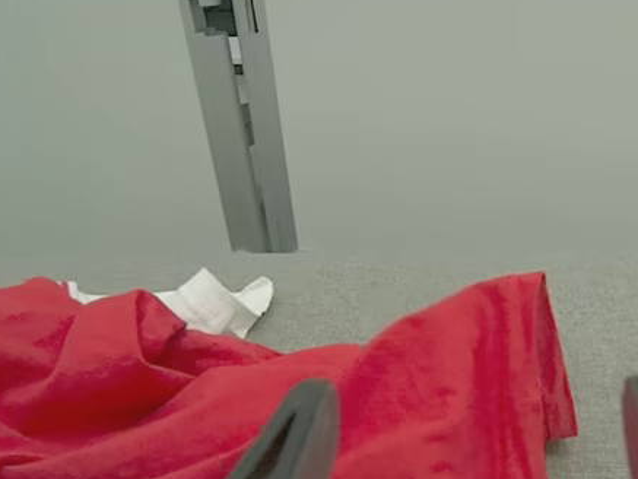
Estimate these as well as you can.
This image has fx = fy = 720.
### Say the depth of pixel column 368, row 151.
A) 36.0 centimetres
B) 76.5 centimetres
B

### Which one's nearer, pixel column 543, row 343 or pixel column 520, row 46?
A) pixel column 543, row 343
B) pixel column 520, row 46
A

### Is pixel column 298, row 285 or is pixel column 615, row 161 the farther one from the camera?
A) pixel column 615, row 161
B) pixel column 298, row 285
A

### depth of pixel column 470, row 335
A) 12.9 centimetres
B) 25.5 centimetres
B

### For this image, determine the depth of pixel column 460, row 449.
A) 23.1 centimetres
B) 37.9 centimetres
A

